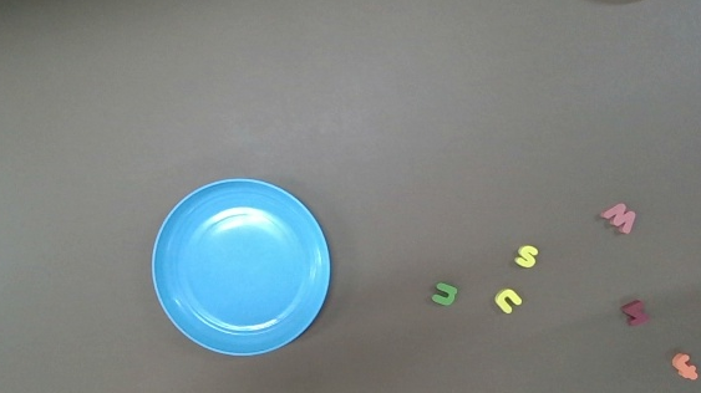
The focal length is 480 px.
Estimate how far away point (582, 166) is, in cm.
53.5
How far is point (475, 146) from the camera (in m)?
0.538
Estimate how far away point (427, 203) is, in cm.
54.5
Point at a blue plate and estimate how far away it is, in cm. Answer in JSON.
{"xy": [242, 268], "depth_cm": 55.3}
